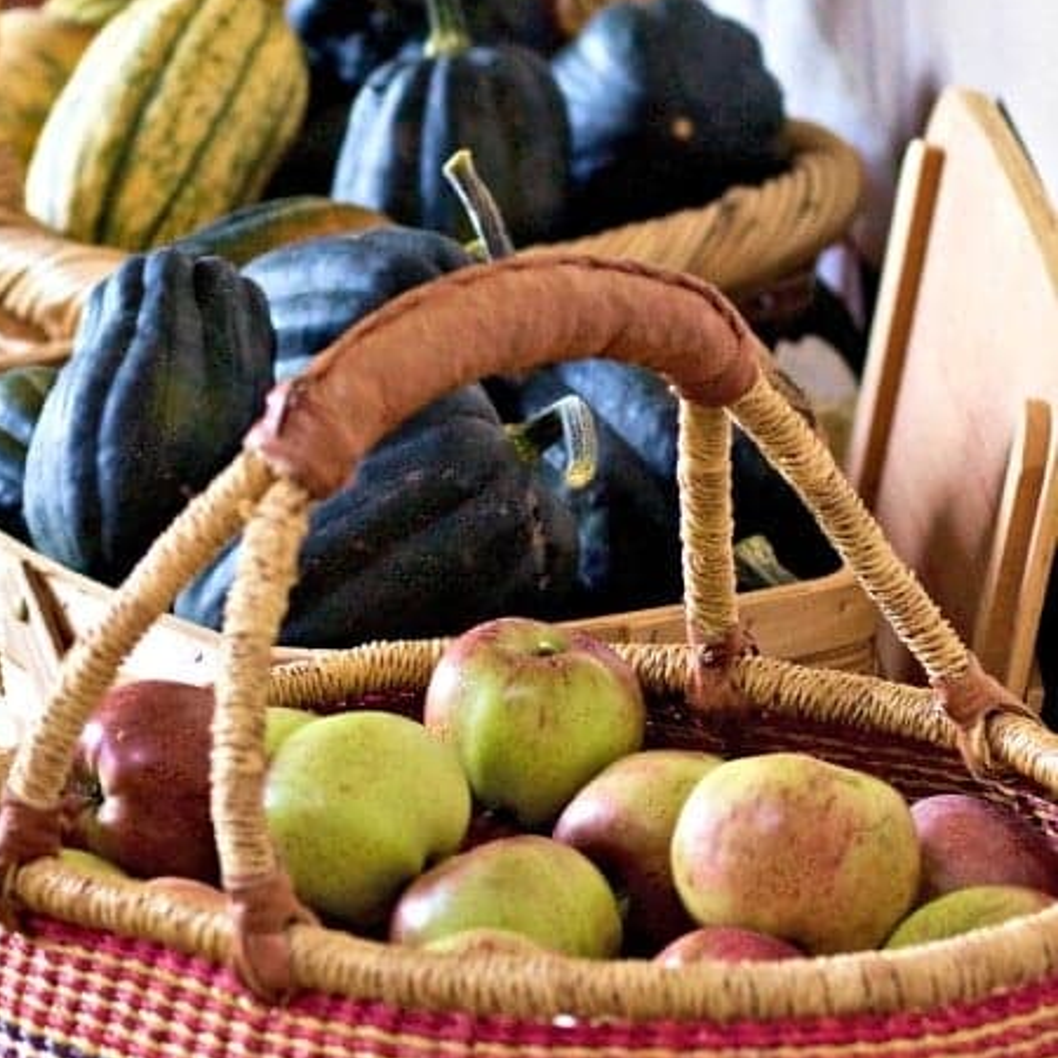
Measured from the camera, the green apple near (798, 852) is 4 feet away.
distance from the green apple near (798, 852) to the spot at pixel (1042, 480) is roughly 1 foot
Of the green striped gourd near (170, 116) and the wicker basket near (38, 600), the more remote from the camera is the green striped gourd.
